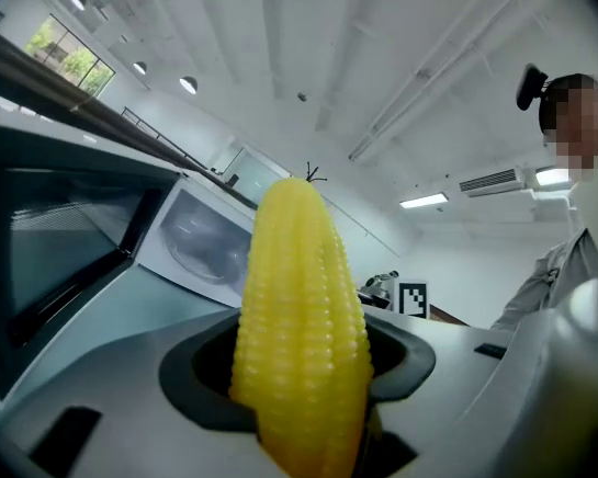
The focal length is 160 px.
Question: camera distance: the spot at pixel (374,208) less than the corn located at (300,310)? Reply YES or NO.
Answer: NO

